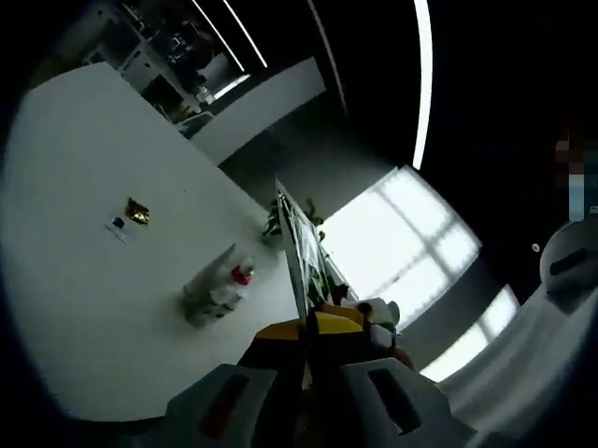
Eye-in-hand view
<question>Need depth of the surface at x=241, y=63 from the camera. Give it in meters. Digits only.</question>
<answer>3.764</answer>
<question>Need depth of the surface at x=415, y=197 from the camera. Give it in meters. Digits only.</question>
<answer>2.436</answer>
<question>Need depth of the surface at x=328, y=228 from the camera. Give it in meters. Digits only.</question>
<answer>2.694</answer>
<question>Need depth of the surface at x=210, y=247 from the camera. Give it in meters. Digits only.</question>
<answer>0.544</answer>
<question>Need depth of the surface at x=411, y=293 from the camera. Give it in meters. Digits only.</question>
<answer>2.031</answer>
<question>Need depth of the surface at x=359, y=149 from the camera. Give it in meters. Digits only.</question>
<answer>2.927</answer>
